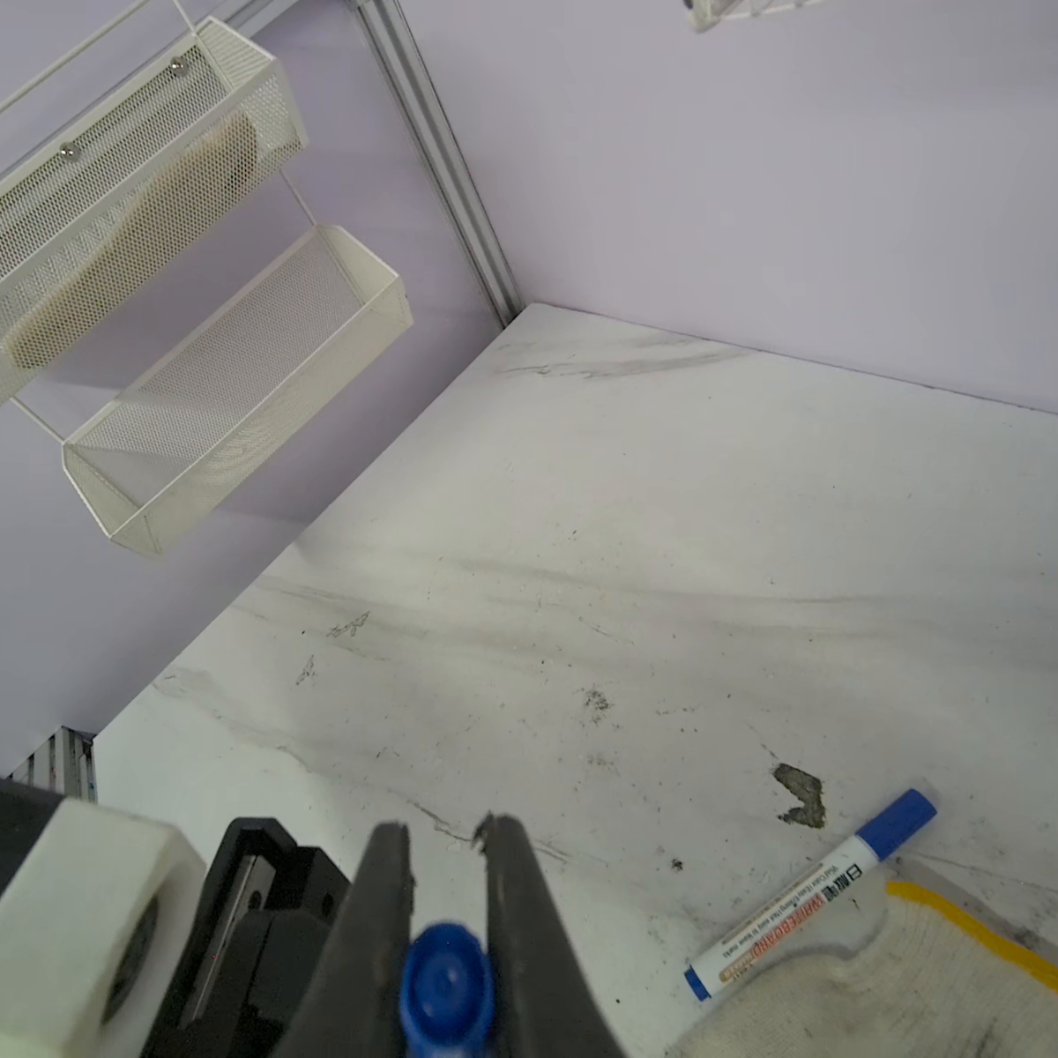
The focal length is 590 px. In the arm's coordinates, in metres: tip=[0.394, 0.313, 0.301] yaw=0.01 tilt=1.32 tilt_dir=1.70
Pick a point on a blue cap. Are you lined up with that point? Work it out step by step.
Blue cap: pixel (907, 813)
Where the gripper would land, going straight down: below the picture
Offset right in the picture ≈ 0.114 m
Offset up in the picture ≈ 0.077 m
Picture right, in the arm's axes = (cos(yaw), sin(yaw)) = (cos(0.01), sin(0.01)) = (1.000, 0.010)
Picture up, in the arm's axes = (-sin(yaw), cos(yaw)) = (-0.010, 1.000)
Move = offset right × picture right + offset up × picture up = 0.114 × (1.000, 0.010) + 0.077 × (-0.010, 1.000) = (0.113, 0.078) m
Target = tip + move = (0.394, 0.313) + (0.113, 0.078) = (0.507, 0.391) m
Distance to move = √(0.113² + 0.078²) = 0.137 m
Lined up (within 0.02 m)? 0.137 ≥ 0.02, so no
